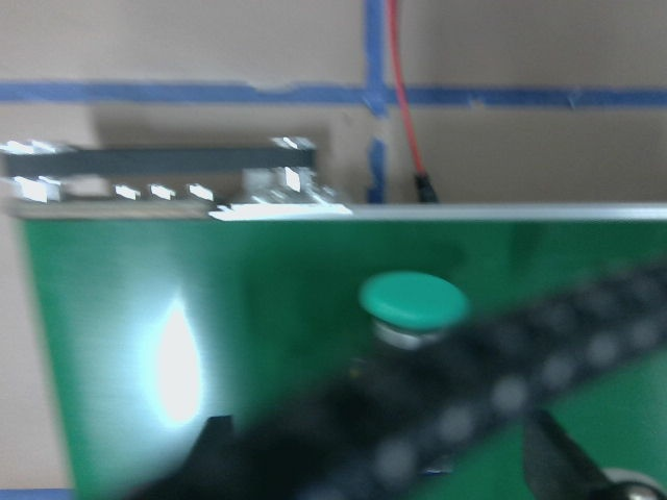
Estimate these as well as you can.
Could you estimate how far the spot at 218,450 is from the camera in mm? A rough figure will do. 129 millimeters
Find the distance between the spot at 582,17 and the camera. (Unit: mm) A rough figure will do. 243 millimeters
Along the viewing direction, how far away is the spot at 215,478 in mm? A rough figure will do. 122 millimeters
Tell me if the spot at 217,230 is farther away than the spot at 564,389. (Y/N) Y
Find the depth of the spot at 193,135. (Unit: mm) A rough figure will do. 248 millimeters
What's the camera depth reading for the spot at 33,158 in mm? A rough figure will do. 181 millimeters
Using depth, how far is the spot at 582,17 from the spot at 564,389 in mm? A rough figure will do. 191 millimeters
